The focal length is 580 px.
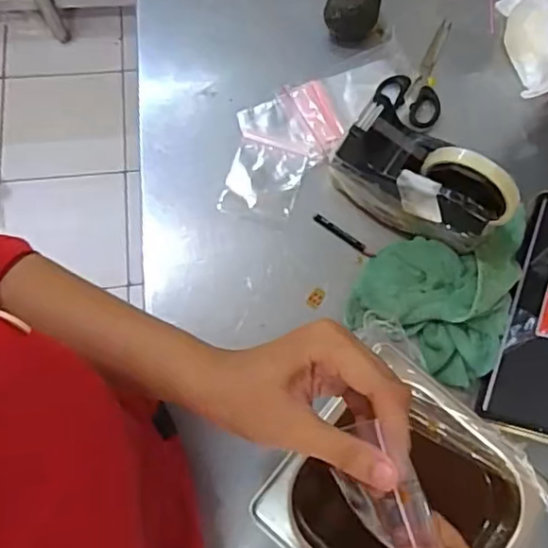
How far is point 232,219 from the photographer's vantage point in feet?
1.951

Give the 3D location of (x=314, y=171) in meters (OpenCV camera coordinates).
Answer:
(0.045, -0.109, 0.601)

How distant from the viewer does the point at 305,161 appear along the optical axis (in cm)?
60.2

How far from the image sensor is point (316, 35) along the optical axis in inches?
25.35

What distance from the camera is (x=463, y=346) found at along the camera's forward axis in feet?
1.717

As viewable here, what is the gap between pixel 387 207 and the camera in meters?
0.556

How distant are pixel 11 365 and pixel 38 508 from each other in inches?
2.38

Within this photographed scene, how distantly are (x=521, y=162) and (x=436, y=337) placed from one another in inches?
11.70

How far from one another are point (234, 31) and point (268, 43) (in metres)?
0.042

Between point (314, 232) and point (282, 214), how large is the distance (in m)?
0.037

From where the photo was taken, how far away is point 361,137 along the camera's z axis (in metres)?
0.502

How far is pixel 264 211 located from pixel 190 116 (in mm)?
132

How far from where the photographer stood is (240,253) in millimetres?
587

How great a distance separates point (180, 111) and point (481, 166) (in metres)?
0.324

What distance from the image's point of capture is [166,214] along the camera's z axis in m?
0.594

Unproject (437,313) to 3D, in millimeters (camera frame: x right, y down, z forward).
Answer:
(154, 34, 528)

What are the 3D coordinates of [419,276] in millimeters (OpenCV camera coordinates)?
(141, 0, 546)

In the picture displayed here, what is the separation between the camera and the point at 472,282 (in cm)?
53.2
